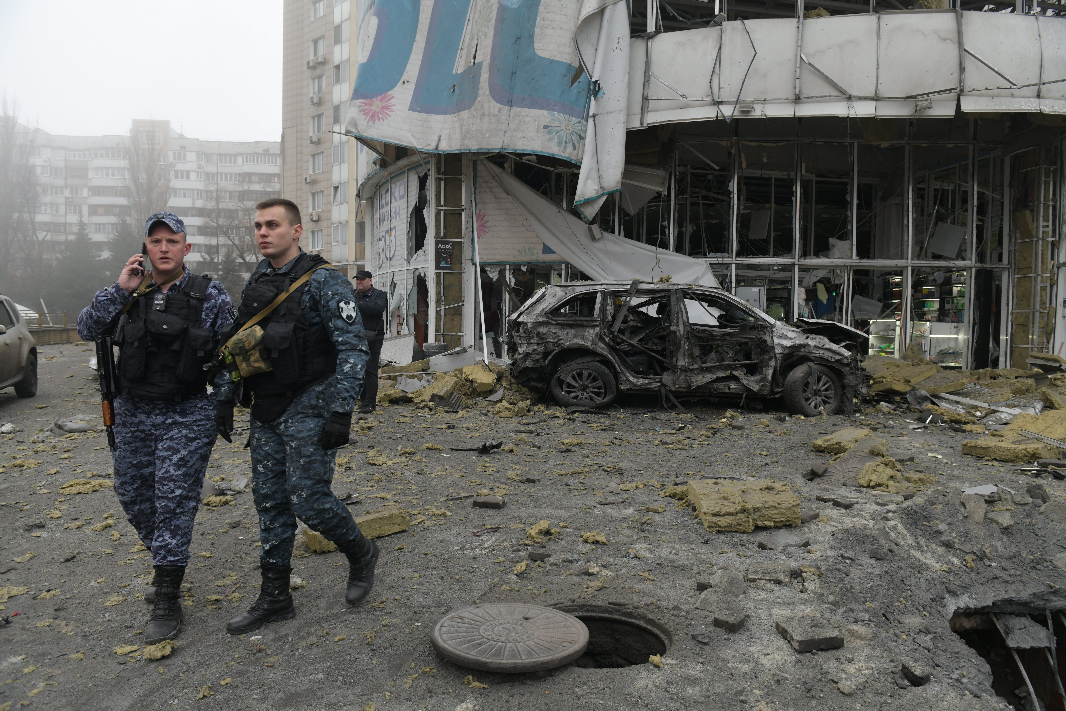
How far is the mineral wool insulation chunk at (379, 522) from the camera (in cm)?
428.1
